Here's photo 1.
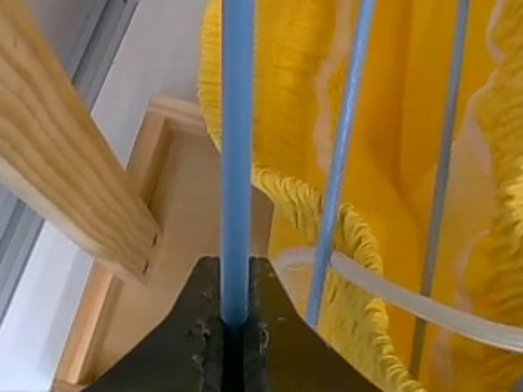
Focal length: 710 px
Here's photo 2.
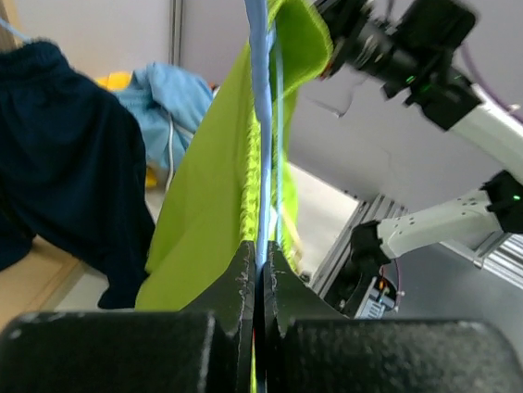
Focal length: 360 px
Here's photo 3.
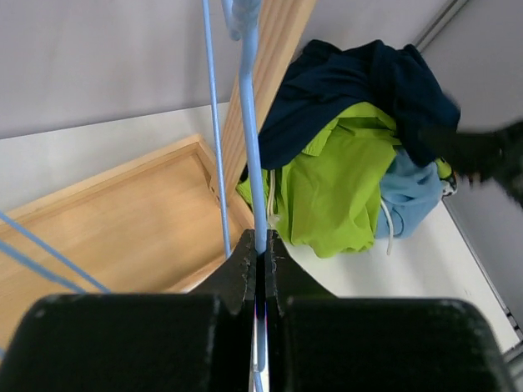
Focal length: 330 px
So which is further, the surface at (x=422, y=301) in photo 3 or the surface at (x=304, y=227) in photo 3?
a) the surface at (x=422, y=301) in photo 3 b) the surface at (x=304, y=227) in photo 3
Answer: b)
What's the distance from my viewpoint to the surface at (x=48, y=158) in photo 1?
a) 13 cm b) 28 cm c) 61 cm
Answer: b)
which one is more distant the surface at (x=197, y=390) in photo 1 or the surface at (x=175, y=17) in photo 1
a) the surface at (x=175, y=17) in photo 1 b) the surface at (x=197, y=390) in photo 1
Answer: a)
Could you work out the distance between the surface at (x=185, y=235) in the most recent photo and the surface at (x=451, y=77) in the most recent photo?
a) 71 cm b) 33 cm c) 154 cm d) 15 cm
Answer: a)
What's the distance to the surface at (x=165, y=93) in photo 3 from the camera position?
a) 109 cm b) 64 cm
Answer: b)
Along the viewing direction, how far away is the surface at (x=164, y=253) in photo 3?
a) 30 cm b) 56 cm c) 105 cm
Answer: b)
